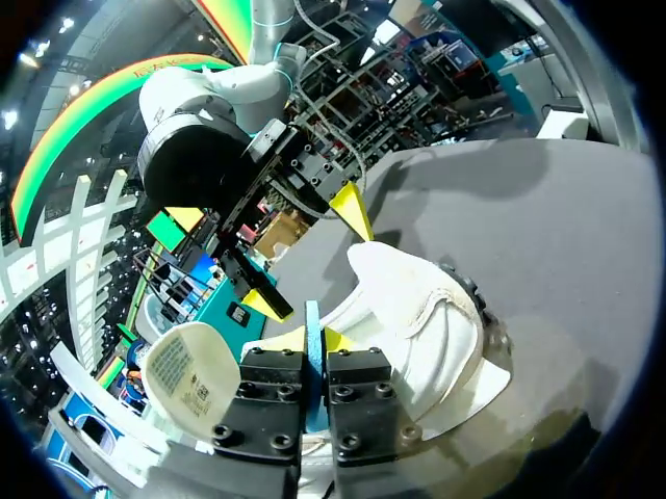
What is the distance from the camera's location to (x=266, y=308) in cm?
16.2

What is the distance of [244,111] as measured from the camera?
0.248 metres

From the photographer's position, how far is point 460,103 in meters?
2.820

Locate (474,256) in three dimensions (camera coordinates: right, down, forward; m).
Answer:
(0.143, 0.007, 0.177)

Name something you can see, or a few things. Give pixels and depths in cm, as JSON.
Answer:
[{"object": "raised tongue", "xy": [182, 364], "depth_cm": 10.1}]

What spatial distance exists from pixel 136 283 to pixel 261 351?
8.136 m

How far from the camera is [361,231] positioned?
132 mm

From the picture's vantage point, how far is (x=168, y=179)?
0.366 ft

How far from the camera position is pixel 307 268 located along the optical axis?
559 millimetres

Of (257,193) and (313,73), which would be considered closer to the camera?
(257,193)

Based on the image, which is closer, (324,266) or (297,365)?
(297,365)

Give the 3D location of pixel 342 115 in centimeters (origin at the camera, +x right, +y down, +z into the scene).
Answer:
(18.3, -137.6, 198.4)

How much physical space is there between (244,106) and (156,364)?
11.91 inches

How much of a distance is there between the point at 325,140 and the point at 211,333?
2.276 m

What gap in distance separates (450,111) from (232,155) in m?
2.894

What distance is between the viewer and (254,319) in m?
0.486

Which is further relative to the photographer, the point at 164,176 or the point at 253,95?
the point at 253,95

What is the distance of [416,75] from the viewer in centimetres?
177.8
